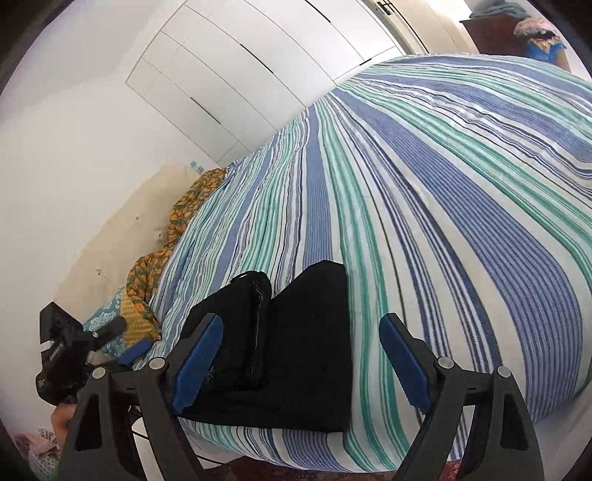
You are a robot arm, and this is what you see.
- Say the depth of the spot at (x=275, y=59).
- The spot at (x=275, y=59) appears at a camera distance of 1577mm.
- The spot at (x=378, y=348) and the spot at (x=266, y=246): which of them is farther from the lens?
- Looking at the spot at (x=378, y=348) and the spot at (x=266, y=246), the one further back is the spot at (x=266, y=246).
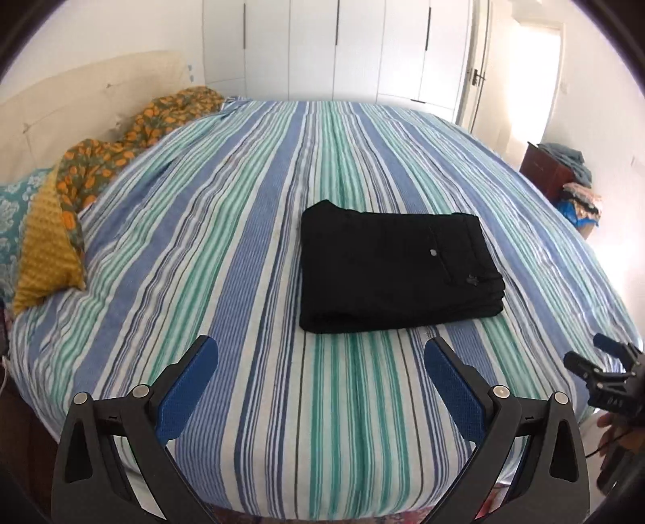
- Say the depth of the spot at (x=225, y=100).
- The spot at (x=225, y=100) appears at a camera distance of 1200mm.
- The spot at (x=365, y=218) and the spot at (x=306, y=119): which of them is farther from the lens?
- Looking at the spot at (x=365, y=218) and the spot at (x=306, y=119), the one further back is the spot at (x=306, y=119).
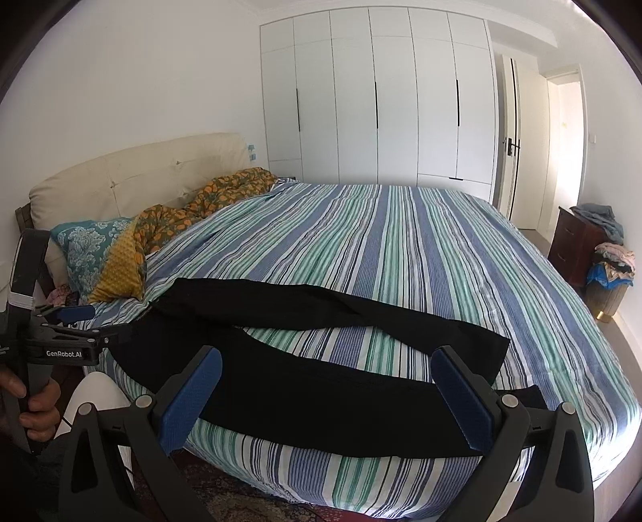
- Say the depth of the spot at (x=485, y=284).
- The spot at (x=485, y=284) appears at a camera distance of 594mm.
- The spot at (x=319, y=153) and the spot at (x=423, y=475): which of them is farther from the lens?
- Looking at the spot at (x=319, y=153) and the spot at (x=423, y=475), the one further back is the spot at (x=319, y=153).
